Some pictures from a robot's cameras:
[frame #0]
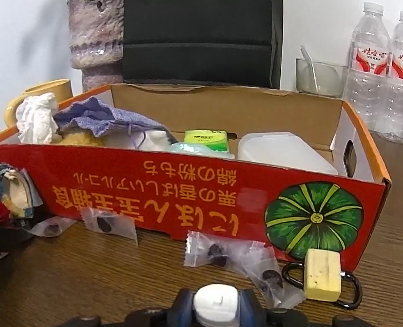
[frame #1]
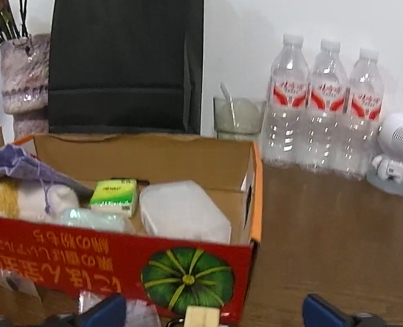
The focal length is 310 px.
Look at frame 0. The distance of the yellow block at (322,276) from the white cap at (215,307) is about 7cm.
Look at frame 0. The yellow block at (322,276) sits 16cm from the camera.
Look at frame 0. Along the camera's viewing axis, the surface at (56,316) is 15cm out.
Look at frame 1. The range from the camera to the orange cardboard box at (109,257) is 18cm.
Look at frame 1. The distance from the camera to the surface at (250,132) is 49cm.
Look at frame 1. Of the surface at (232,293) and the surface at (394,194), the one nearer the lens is the surface at (232,293).
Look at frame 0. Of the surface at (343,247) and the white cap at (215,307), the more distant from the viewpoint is the surface at (343,247).
